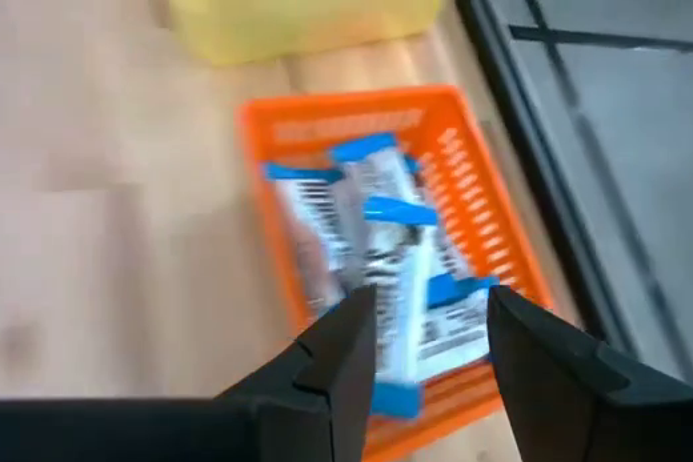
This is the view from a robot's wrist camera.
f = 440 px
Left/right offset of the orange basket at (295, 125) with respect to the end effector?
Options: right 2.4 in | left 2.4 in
left 2.4 in
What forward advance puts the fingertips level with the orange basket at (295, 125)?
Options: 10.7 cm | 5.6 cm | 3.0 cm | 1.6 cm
10.7 cm
